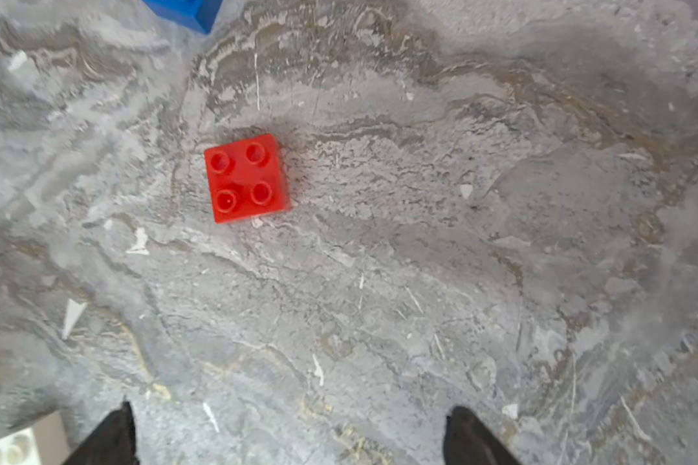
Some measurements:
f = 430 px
**Question:** The red brick seen at x=246, y=178: lateral and vertical shift needed to align the TCP, in centimetres? Tell me briefly.
**Answer:** Go 2.2 centimetres to the left and 0.6 centimetres up.

**Question:** What is the depth gap between the gripper fingertips and the red brick seen at x=246, y=178, along the approach direction only, in centimetres? Tell me briefly.
**Answer:** 11.1 centimetres forward.

